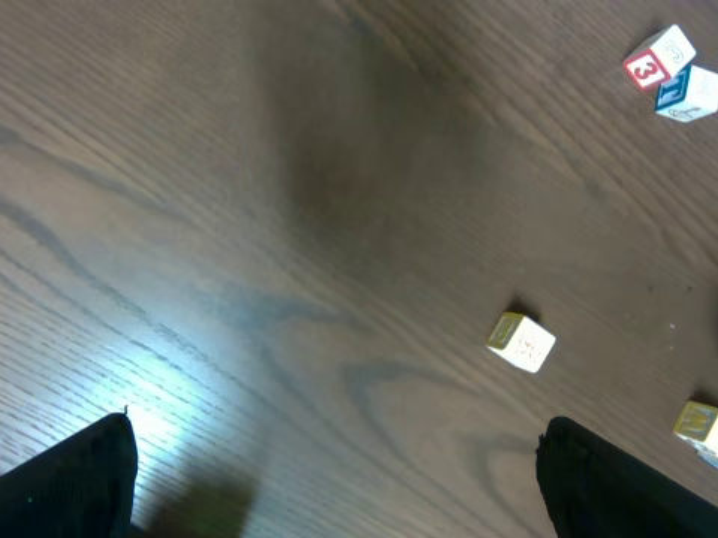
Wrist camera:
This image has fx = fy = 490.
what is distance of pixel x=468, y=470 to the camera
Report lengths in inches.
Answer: Around 14.5 inches.
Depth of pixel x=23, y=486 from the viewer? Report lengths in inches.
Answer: Around 2.5 inches.
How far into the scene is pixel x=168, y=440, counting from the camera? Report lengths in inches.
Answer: Around 12.5 inches.
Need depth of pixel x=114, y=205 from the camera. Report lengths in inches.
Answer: Around 12.3 inches.
